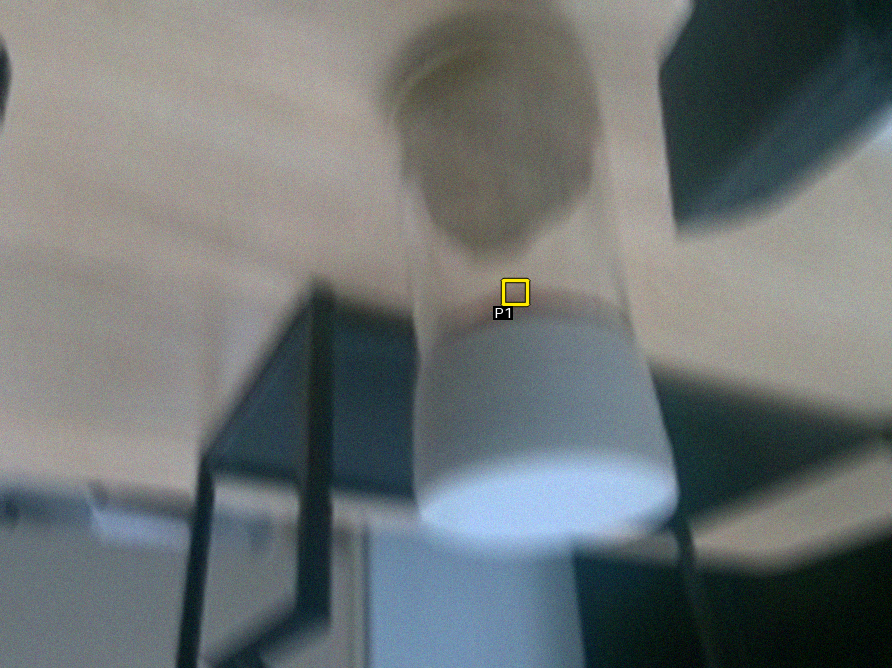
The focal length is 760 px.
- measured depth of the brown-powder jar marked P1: 168 mm
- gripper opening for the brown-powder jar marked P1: 51 mm
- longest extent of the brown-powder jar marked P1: 135 mm
